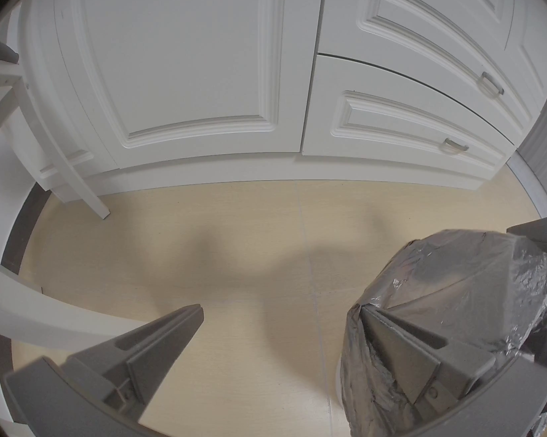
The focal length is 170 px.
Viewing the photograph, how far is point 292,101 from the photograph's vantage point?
24.1 centimetres

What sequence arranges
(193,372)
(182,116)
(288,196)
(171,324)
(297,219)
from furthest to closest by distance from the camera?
(288,196) → (297,219) → (182,116) → (193,372) → (171,324)

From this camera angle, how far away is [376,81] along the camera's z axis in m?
0.203

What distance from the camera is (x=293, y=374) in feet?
0.632

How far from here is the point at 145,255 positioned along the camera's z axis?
292 millimetres

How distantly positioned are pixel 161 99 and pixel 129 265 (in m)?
0.309

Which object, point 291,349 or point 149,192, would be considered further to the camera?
point 149,192

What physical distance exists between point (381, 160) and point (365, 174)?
5.4 cm

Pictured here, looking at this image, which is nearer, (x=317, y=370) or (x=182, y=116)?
(x=317, y=370)

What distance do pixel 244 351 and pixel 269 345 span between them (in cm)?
3.9

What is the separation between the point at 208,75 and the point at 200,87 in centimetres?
2.3

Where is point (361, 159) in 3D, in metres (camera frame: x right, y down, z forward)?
(0.196, -0.134, 0.347)

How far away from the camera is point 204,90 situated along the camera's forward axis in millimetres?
216

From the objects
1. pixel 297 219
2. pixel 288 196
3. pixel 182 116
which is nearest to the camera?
pixel 182 116

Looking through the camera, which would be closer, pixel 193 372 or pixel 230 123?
pixel 193 372

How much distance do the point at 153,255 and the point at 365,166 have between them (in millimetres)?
498

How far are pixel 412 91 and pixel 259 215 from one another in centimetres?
37.5

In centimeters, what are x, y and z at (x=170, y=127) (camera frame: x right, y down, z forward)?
(-18.4, -16.3, 25.9)

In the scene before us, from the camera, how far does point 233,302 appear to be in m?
0.254

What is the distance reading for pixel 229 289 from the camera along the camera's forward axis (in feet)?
0.869

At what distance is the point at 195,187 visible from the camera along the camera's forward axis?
38.7 centimetres

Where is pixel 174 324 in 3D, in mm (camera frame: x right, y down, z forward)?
(-47, 49, 66)

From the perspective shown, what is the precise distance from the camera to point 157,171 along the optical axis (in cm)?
34.1
